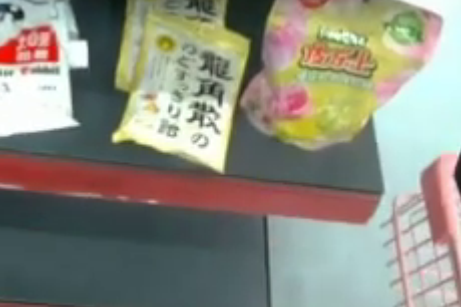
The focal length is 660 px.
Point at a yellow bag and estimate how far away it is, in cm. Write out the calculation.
Pixel: (177, 121)
Opposite edges: (139, 77), (236, 104)
Size in the image = √((236 - 139)² + (104 - 77)²) = 101 px
Real size ≈ 12.0 cm
Distance from the camera = focal length × real size / size in the image = 660 × 12.0 / 101 = 78.4 cm
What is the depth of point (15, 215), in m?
1.10
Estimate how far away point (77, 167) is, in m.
0.73
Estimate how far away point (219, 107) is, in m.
0.78
